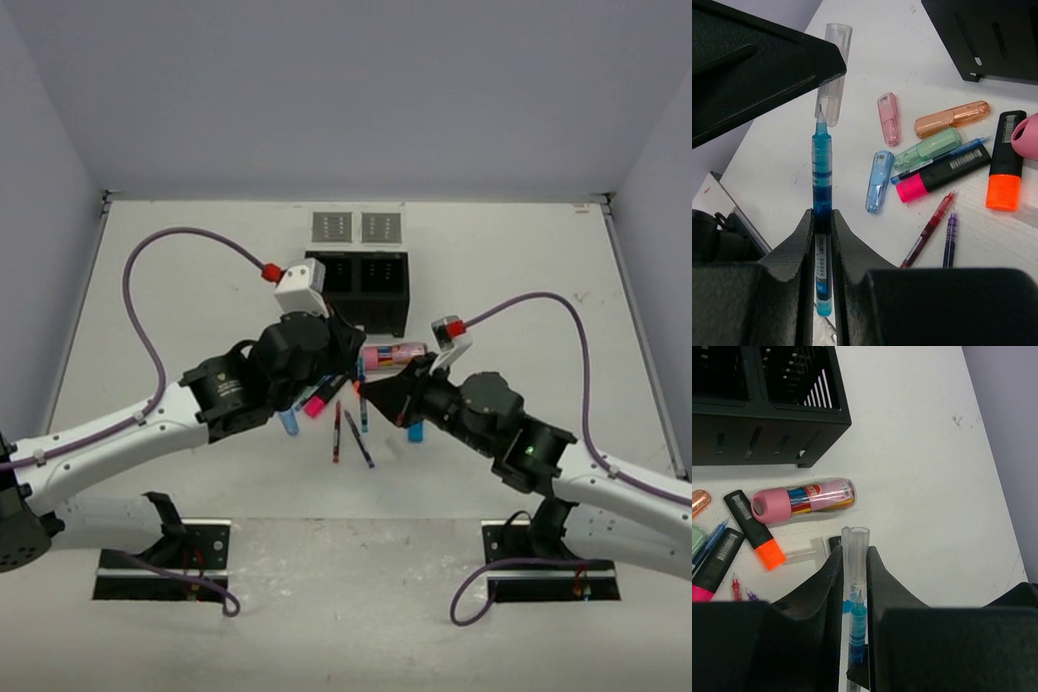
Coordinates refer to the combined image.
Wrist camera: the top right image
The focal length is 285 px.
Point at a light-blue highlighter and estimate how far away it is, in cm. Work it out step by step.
Pixel: (879, 179)
Edge pixels: (871, 213), (885, 150)
Apparent size = sqrt((885 - 871)^2 + (213 - 150)^2) = 65 px
True size ≈ 8.5 cm
Depth = focal length * true size / apparent size = 285 * 8.5 / 65 = 37.3 cm
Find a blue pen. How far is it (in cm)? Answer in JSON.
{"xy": [821, 172], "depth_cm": 13.2}
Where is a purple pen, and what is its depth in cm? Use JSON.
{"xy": [949, 234], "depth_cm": 29.1}
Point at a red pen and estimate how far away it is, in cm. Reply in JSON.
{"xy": [928, 227], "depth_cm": 30.9}
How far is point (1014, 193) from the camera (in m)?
0.261
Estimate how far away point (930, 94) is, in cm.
37.7
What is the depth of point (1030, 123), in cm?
24.6
